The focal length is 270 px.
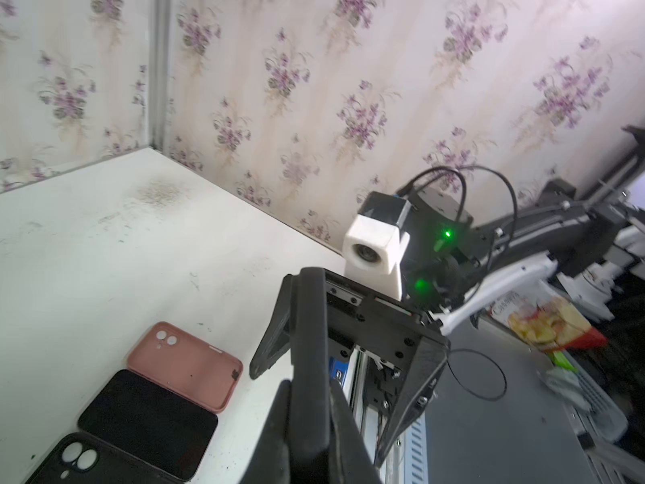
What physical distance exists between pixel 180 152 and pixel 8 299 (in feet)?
1.867

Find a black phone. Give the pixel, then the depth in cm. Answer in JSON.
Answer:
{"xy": [149, 419], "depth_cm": 32.9}

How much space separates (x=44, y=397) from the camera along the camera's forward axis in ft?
1.008

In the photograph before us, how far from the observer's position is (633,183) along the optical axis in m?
0.554

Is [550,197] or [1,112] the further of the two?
[1,112]

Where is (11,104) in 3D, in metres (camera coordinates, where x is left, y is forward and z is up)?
(0.567, 0.464, 0.235)

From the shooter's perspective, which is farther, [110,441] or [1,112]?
[1,112]

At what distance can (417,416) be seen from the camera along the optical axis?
21.1 cm

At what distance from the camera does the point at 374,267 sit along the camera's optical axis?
0.193 metres

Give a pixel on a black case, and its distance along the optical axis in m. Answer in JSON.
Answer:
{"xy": [84, 461], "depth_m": 0.285}

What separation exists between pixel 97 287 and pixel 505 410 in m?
0.798

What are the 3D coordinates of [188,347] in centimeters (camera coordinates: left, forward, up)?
(20.7, 41.1, -15.2)

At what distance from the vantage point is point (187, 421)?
344 mm

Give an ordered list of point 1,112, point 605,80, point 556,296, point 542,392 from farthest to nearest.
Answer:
point 556,296
point 542,392
point 605,80
point 1,112

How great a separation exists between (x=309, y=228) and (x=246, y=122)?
331 mm

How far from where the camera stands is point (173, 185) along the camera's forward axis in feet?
2.177

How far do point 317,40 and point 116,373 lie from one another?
2.259 feet

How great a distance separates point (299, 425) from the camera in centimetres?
6.6

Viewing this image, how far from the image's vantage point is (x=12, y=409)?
0.947 ft

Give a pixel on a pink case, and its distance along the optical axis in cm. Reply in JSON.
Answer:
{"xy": [184, 365], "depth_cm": 39.1}
